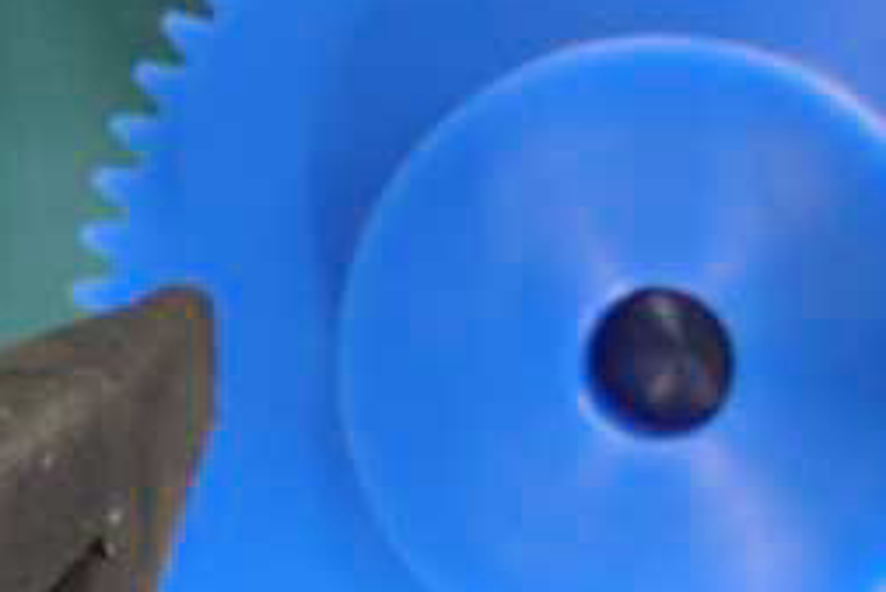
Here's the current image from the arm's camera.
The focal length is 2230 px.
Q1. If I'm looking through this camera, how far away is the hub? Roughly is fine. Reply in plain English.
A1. Roughly 7 inches.

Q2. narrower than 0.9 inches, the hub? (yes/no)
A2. yes

